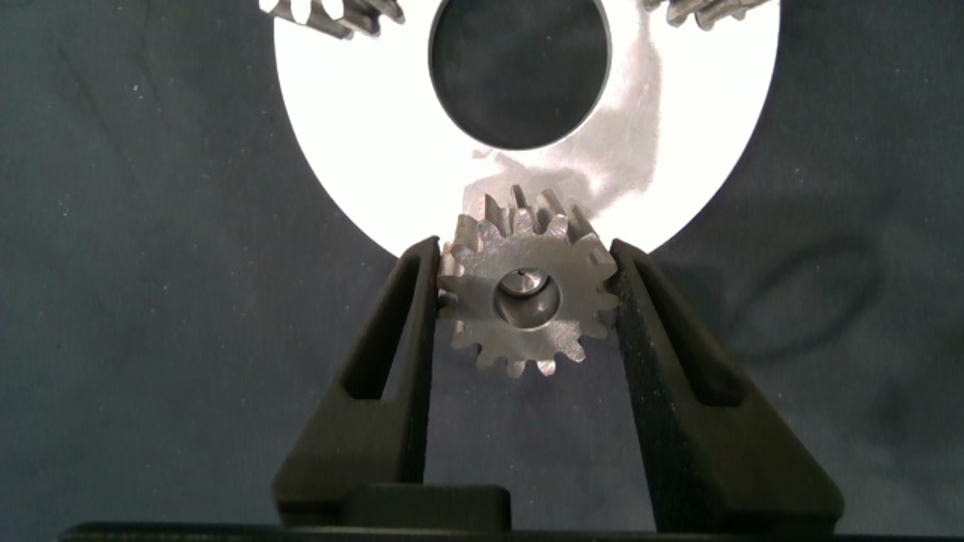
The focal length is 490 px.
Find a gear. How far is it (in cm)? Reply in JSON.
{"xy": [536, 310], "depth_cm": 11.7}
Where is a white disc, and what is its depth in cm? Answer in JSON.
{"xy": [640, 164], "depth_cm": 14.1}
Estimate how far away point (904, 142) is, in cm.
14.2
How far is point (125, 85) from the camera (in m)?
0.14
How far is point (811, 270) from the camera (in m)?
0.15
